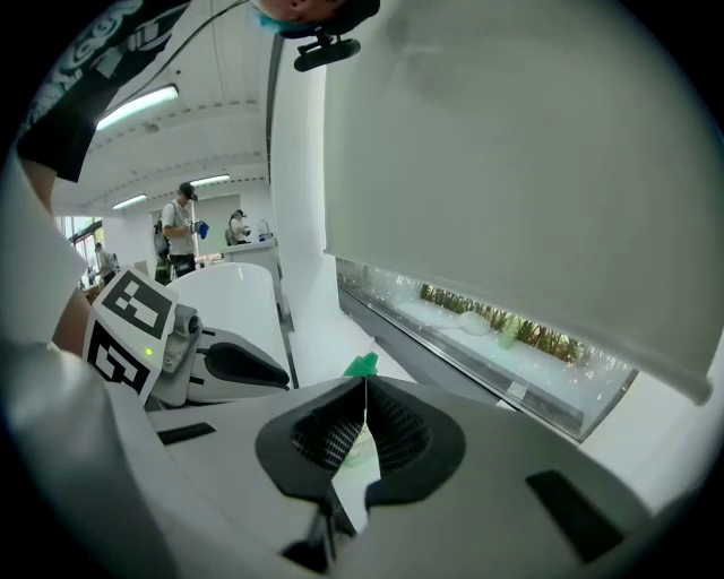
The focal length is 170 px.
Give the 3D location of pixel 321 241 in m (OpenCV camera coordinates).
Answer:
(-0.170, -0.199, 0.666)

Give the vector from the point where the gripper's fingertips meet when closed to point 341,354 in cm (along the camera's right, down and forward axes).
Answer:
(-7.2, 16.6, 45.7)

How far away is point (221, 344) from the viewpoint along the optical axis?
148 millimetres

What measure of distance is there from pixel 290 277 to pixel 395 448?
2.250 feet

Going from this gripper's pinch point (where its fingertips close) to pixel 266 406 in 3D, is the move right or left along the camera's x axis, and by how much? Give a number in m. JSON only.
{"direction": "left", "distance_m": 0.035}

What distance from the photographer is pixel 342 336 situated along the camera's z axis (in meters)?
0.663

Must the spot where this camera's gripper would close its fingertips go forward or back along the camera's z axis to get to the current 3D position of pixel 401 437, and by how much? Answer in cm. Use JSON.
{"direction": "back", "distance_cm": 4.0}

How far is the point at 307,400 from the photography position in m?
0.067

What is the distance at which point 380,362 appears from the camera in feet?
1.678

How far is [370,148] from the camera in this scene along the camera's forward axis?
28.7cm

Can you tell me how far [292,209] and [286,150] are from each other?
22.6 cm

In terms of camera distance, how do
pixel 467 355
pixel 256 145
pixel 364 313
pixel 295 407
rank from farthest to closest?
pixel 256 145 > pixel 364 313 > pixel 467 355 > pixel 295 407

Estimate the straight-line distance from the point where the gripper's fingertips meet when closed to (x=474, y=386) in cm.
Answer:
41.9

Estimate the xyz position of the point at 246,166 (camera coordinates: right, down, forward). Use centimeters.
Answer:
(-303.6, -319.5, 331.4)

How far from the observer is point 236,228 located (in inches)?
131.78

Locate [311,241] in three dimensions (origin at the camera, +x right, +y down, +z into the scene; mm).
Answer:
(-208, -196, 649)

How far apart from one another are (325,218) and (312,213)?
0.053 metres

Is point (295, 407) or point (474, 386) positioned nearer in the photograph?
point (295, 407)

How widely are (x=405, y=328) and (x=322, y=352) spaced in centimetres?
30.9

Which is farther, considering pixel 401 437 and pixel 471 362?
pixel 471 362

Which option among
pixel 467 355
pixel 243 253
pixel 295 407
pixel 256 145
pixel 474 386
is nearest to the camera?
pixel 295 407

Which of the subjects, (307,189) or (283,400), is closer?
(283,400)

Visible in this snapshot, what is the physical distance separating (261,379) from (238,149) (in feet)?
16.311

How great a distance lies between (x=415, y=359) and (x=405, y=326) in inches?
6.90

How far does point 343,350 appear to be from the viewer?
0.586 meters

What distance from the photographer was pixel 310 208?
604 millimetres

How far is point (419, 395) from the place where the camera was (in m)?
0.075
